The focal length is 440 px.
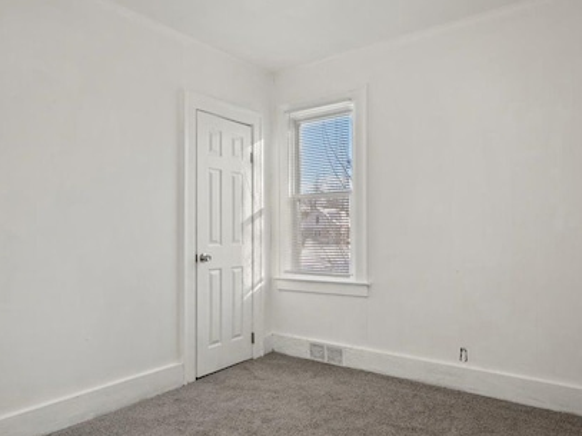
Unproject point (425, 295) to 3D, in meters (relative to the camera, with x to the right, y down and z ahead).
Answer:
(1.08, 0.62, 3.45)

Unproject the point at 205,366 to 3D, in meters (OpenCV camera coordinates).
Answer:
(-0.70, 1.24, 3.70)

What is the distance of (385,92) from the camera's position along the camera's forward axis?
371 centimetres

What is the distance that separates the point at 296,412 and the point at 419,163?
2.09m

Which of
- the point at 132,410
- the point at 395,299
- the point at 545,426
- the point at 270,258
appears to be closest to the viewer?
the point at 545,426

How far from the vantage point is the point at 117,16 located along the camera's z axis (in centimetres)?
323

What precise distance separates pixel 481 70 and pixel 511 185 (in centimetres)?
88

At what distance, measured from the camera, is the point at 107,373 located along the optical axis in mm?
3082

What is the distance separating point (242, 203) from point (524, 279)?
7.97 ft

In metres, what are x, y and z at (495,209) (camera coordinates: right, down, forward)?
(1.49, -0.06, 3.12)

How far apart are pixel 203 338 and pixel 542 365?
8.45 ft

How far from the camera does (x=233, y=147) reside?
4.05 metres

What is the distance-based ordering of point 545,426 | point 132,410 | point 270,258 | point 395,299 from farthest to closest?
point 270,258
point 395,299
point 132,410
point 545,426

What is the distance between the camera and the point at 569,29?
285 cm

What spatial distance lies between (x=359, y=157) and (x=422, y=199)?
0.69 metres

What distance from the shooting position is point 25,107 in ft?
9.00

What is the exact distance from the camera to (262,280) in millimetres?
4321

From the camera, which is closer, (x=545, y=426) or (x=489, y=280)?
(x=545, y=426)

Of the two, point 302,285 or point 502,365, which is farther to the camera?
point 302,285

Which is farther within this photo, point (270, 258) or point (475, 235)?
point (270, 258)

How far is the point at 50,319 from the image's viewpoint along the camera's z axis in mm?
2812

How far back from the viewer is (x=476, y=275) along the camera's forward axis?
318cm

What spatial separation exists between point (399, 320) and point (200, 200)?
1923 millimetres
